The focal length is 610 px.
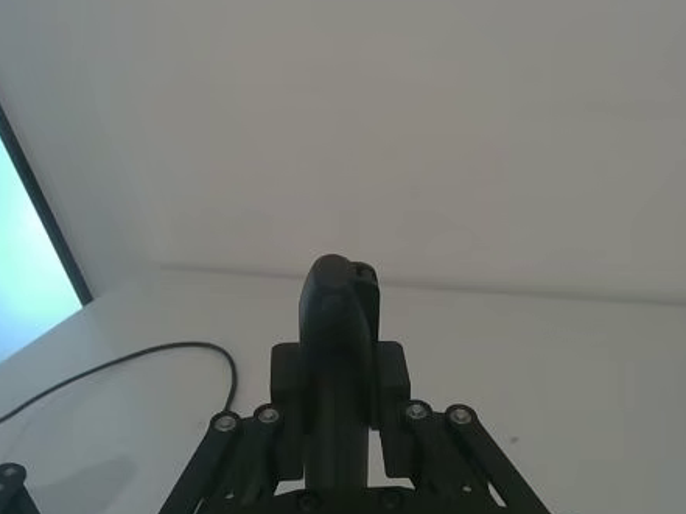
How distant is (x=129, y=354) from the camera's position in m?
0.63

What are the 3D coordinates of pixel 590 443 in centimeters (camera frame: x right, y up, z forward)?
(16.1, -12.2, 41.4)

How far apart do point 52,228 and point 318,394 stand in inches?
35.11

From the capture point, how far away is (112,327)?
0.69 m

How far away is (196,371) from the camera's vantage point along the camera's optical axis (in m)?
0.58

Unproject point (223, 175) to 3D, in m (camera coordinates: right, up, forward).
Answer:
(-0.137, 0.093, 0.691)

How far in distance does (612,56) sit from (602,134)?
6.1 centimetres

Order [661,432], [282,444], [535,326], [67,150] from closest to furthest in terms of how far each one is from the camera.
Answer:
[282,444] < [661,432] < [535,326] < [67,150]

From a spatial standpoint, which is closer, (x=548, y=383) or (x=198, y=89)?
(x=548, y=383)

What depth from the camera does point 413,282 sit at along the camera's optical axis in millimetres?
651

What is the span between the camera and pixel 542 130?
19.62 inches

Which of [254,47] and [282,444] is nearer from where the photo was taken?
[282,444]

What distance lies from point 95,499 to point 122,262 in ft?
1.62

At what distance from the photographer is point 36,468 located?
0.50 metres

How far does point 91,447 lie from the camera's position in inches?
20.13

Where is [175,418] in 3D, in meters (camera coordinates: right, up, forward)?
(-0.146, -0.139, 0.527)

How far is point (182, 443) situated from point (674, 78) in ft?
1.51

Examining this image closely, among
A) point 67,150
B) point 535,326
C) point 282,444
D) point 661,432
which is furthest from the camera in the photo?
point 67,150

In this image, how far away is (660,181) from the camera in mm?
482

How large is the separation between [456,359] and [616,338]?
0.407 ft

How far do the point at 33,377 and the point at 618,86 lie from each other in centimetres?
61.2

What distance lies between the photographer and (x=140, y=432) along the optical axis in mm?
519

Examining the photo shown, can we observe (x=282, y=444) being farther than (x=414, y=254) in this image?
No
